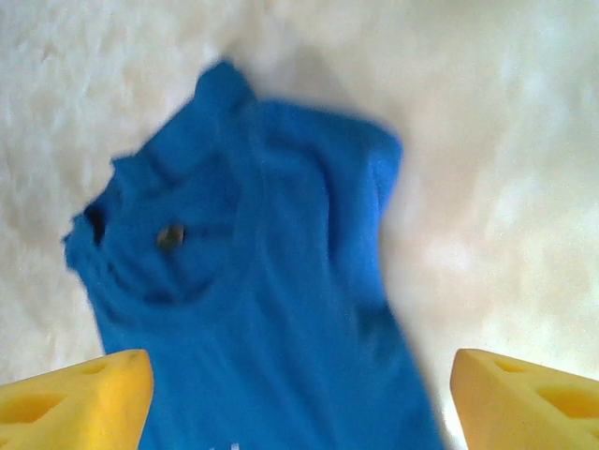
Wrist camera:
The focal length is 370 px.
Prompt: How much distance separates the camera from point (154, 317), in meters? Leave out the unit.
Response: 0.224

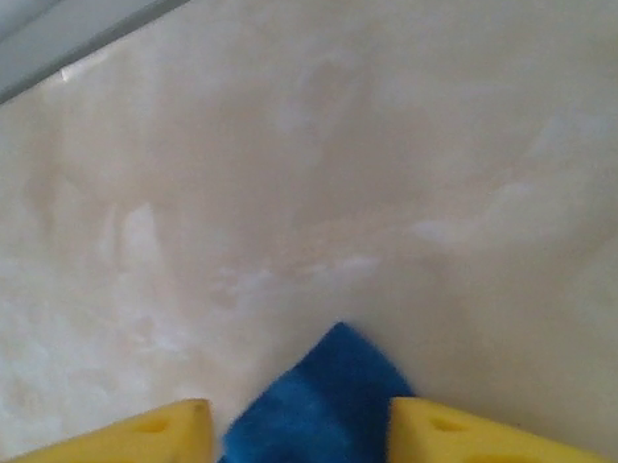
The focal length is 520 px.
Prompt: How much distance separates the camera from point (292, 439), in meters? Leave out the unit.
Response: 0.099

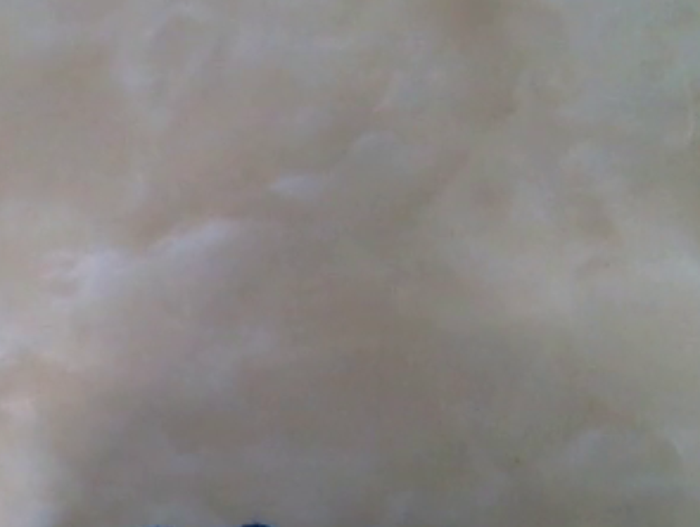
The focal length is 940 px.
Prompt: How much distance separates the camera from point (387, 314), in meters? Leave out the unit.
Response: 0.161

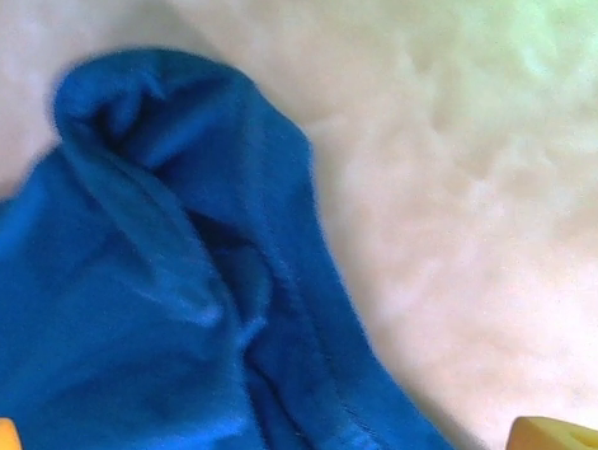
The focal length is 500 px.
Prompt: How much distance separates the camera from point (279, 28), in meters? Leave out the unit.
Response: 0.156

